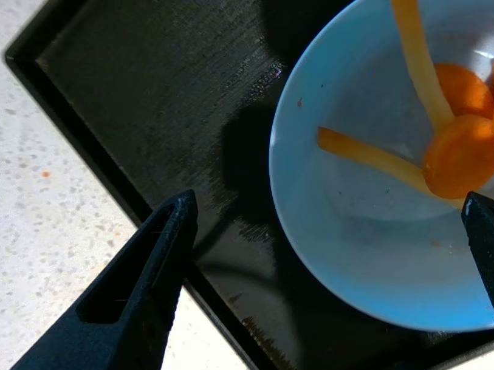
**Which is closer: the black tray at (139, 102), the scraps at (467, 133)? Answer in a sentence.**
Of the two, the black tray at (139, 102) and the scraps at (467, 133), the one nearest the camera is the scraps.

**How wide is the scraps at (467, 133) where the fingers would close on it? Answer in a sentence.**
The real-world width of the scraps at (467, 133) is close to 0.028 metres.

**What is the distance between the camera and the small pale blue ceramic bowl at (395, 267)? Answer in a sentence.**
By my estimate, the small pale blue ceramic bowl at (395, 267) is 0.171 metres from the camera.

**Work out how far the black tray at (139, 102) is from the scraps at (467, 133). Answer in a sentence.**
distance from the black tray at (139, 102) to the scraps at (467, 133) is roughly 0.136 metres

